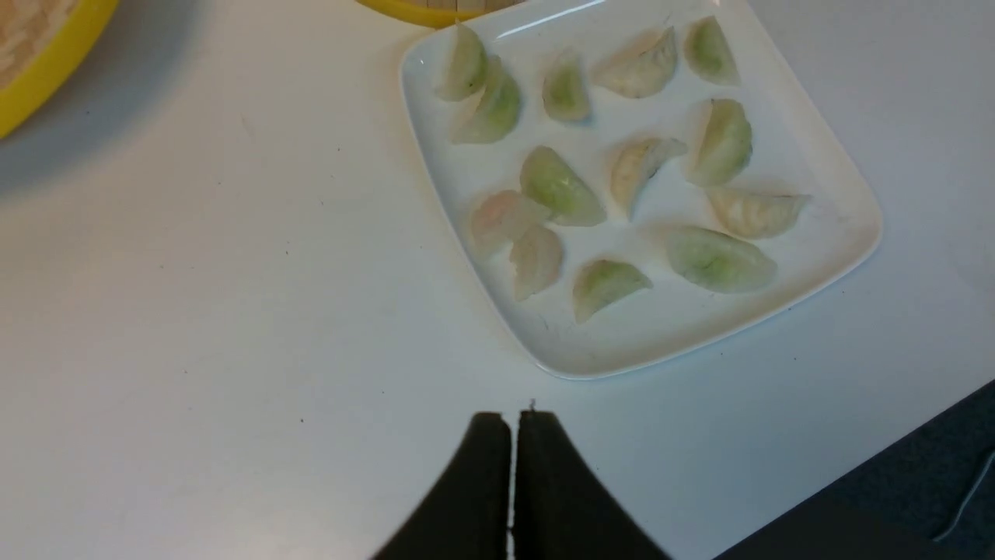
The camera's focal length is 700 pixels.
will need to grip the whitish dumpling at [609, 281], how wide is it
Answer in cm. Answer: 2.6 centimeters
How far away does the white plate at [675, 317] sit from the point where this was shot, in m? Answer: 0.393 meters
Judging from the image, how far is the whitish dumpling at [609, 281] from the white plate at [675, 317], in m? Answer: 0.044 meters
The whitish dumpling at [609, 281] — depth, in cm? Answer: 38.5 centimeters
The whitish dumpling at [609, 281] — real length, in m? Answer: 0.040 meters
